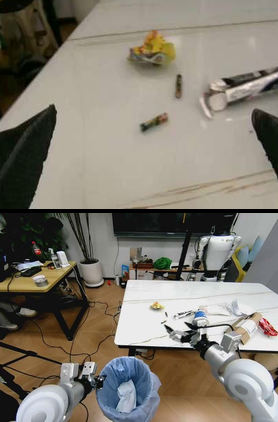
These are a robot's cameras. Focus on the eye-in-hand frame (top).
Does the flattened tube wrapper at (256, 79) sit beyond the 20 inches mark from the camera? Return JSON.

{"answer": false}

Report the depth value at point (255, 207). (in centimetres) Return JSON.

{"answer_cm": 23.7}

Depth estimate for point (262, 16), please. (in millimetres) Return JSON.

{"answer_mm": 502}

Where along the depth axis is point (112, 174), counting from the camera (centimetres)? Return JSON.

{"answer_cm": 29.0}

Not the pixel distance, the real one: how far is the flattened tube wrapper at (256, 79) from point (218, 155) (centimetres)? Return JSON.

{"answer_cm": 10.9}

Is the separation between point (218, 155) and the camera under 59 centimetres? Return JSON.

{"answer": true}

